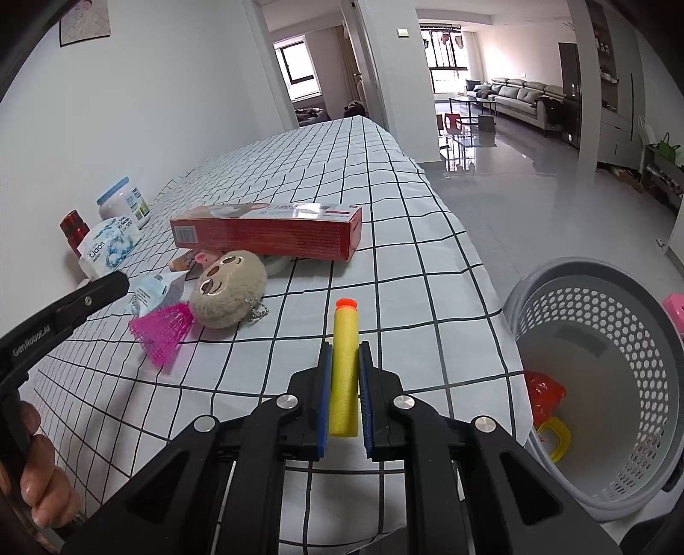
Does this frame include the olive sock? No.
How do the spot at [429, 425] and the yellow foam dart compare, which is closer to the camera? Answer "not visible" if you can't see it. The spot at [429, 425].
